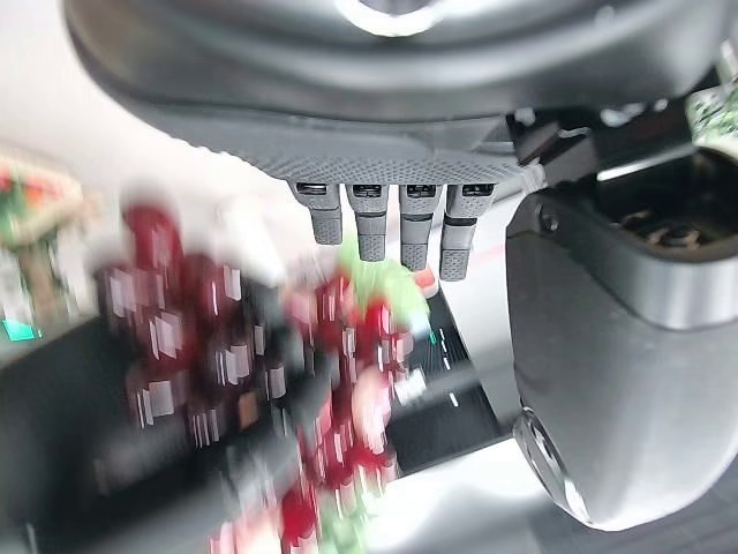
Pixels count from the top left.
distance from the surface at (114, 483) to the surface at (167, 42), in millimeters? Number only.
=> 130
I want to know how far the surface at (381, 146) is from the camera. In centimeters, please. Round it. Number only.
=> 6
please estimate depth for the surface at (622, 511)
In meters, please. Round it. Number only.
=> 0.07
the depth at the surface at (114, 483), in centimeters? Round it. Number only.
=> 11
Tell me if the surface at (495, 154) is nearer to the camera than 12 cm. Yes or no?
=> Yes
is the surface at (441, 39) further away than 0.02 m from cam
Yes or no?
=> Yes
